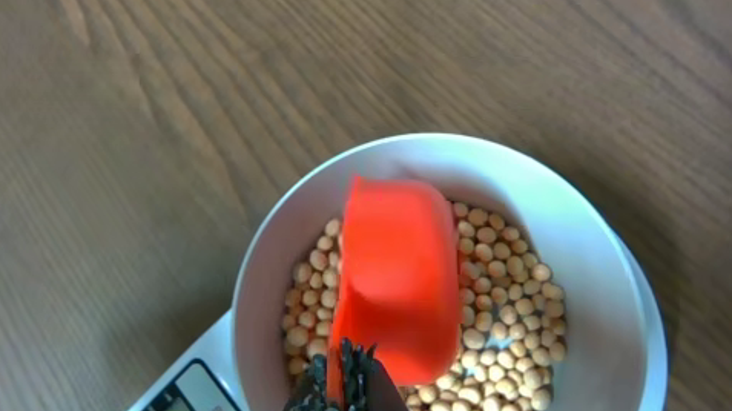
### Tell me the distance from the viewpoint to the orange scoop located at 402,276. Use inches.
From where the picture was taken, the orange scoop located at 402,276 is about 4.8 inches away.

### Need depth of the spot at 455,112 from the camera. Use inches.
Measured from the camera, the spot at 455,112 is 10.0 inches away.

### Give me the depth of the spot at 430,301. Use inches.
Along the camera's viewing axis, the spot at 430,301 is 4.8 inches out.

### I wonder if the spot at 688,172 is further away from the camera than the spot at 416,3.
No

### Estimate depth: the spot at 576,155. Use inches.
The spot at 576,155 has a depth from the camera of 9.5 inches.

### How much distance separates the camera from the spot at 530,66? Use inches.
The spot at 530,66 lies at roughly 10.1 inches from the camera.

